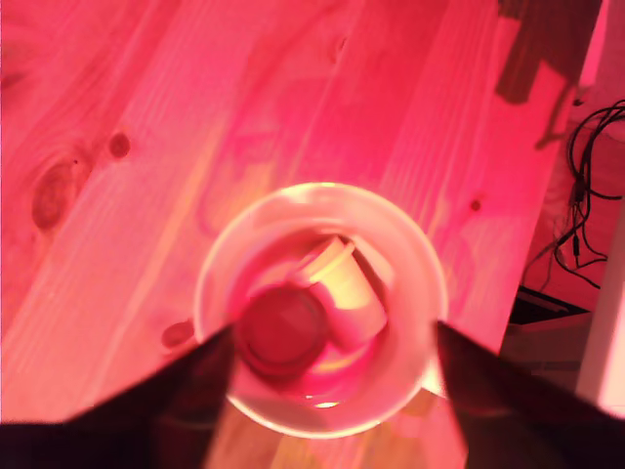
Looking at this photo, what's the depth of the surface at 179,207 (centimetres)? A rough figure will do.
23cm
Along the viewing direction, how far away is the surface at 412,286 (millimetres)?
164mm
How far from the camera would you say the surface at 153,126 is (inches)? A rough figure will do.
9in
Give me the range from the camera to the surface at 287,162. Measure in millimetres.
239mm
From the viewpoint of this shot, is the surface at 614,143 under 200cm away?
yep
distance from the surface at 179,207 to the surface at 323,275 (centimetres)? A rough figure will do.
9cm
